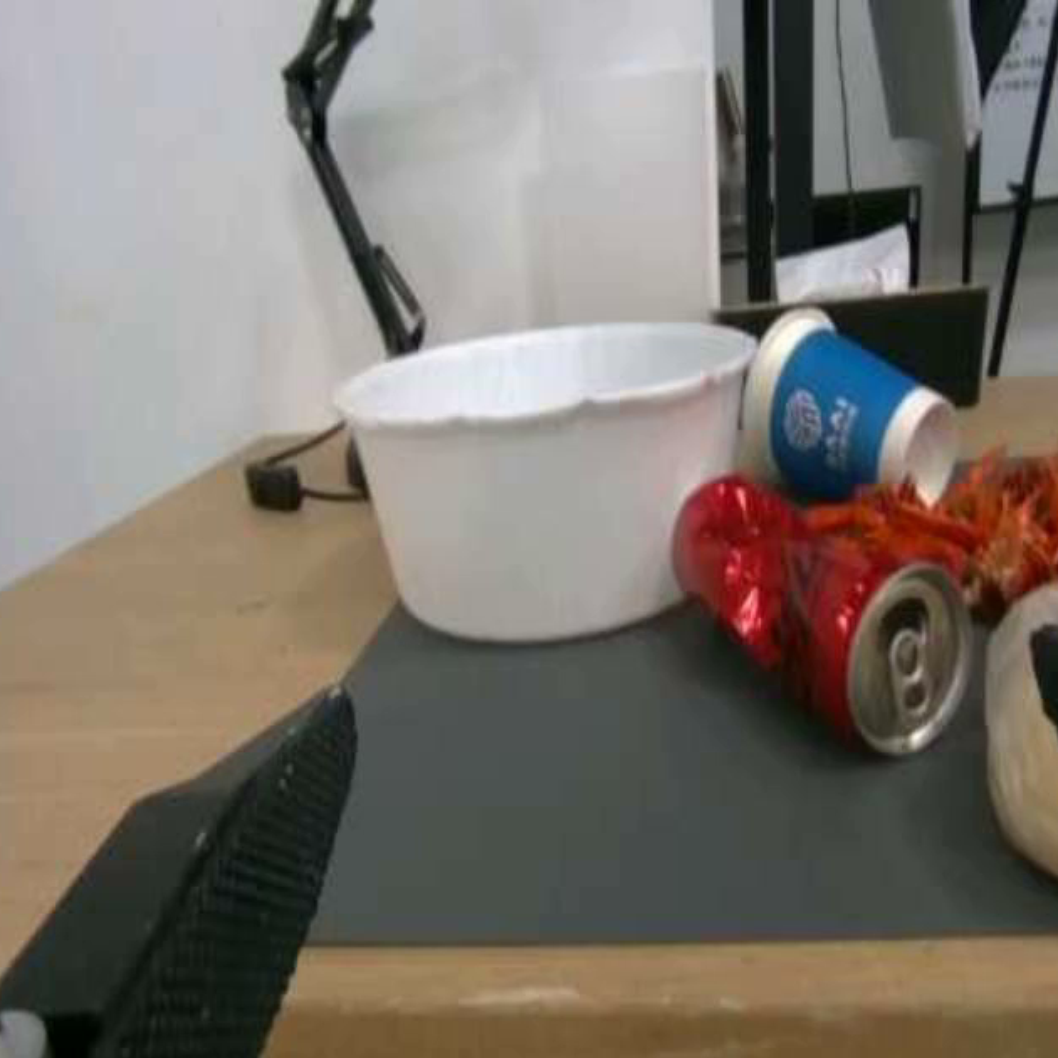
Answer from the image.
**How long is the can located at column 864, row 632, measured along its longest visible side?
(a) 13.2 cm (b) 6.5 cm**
a

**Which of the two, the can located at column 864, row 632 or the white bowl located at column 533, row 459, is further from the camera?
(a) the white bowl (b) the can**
a

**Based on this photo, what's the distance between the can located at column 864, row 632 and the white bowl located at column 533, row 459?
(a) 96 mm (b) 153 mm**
b

